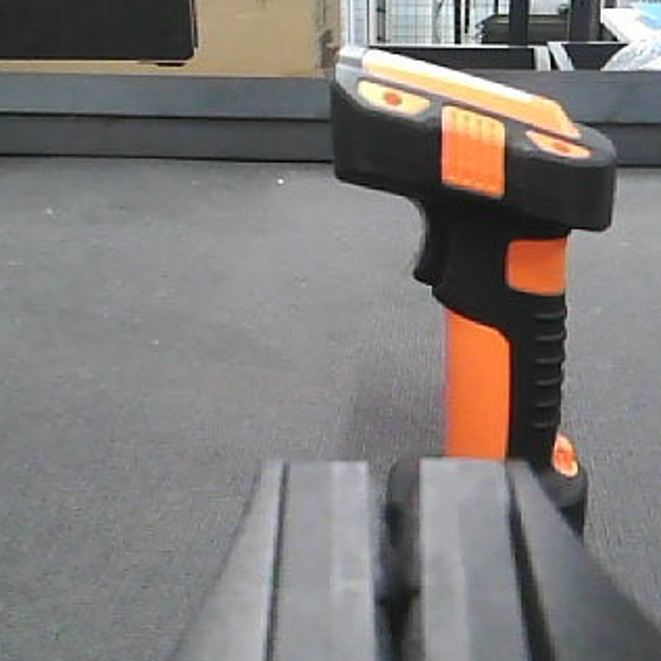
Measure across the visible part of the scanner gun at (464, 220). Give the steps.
Physical size: about 14.2 cm
Endpoints: (444, 447), (478, 77)
Size in the image = sqrt((478 - 444)^2 + (447 - 77)^2) = 372 px
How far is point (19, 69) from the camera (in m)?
0.975
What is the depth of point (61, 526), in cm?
40.8
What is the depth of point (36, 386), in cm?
52.3
